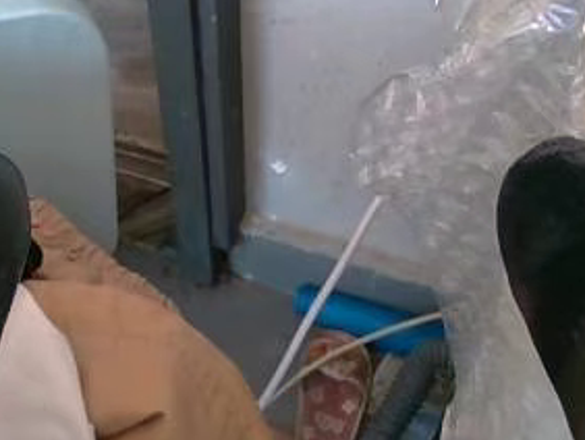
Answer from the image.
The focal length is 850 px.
Operator: What is the depth value of the tan garment located at (146, 374)?
Robot: 265mm
Operator: What is the depth value of point (571, 331)?
Robot: 90mm
Operator: What is the depth value of point (575, 191)?
Robot: 91mm
Operator: What is the depth value of point (67, 50)?
Robot: 398mm
Operator: What is the depth value of point (94, 210)?
Robot: 449mm
